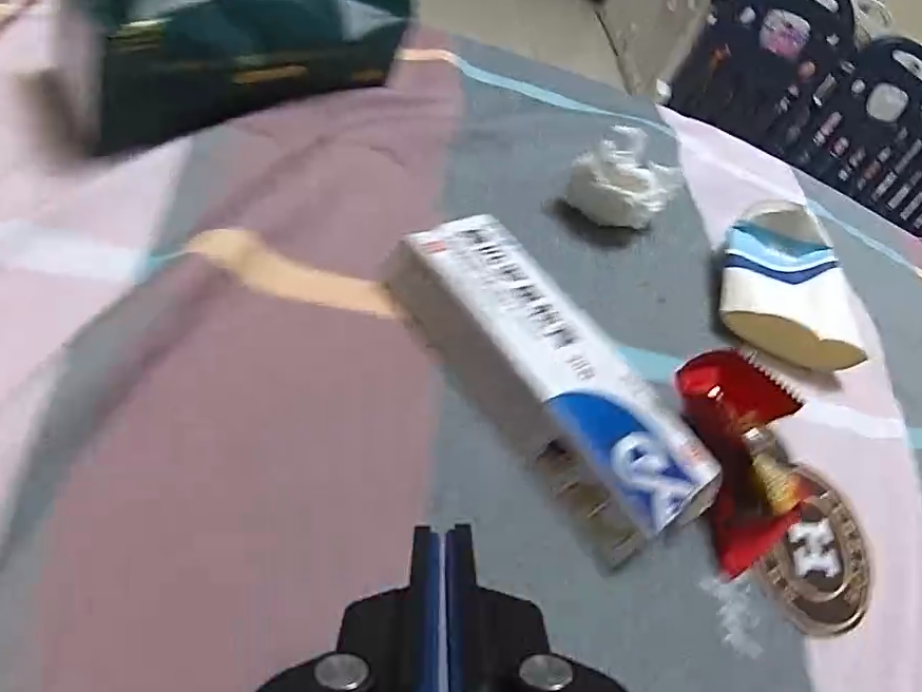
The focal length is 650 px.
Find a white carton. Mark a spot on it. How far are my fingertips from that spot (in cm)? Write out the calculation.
Where the fingertips would meet: pixel (434, 552), depth ≈ 13.1 cm
White carton: pixel (524, 350), depth ≈ 21.1 cm
Forward = object depth - fingertip depth = 21.1 - 13.1 = 8.0 cm
Right of the fingertips ≈ 2.9 cm
Down from the fingertips ≈ -4.6 cm
Total distance = √(forward² + right² + down²) = √(8.0² + 2.9² + (-4.6)²) = 9.7 cm
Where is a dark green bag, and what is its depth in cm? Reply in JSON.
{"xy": [226, 13], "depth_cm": 21.9}
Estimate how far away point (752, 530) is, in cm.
21.0
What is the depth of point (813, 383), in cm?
29.5
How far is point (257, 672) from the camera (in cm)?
15.0
